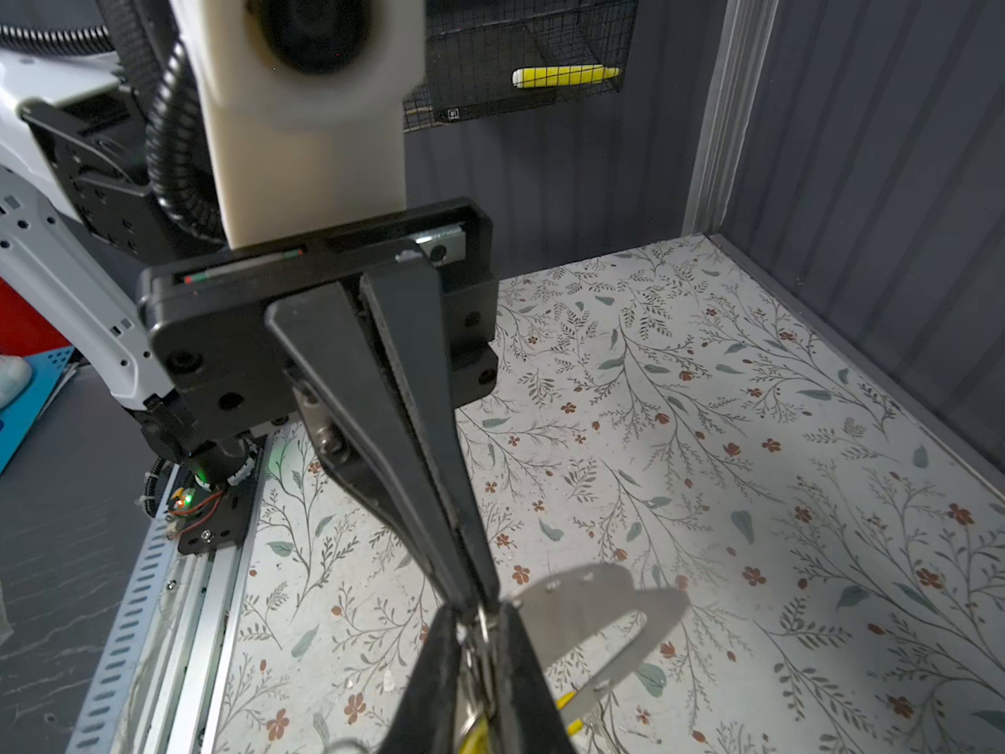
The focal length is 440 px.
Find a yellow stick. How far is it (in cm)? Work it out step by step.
Position in the image: (562, 73)
Edge pixels: (512, 79), (620, 73)
Span in the image = √((620 − 512)² + (79 − 73)²) = 108 px
True span ≈ 12.2 cm
Distance from the camera = focal length × true span ÷ span in the image = 440 × 12.2 ÷ 108 = 49.7 cm
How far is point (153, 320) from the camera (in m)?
0.102
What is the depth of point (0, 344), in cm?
71.5
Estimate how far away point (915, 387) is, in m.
0.494
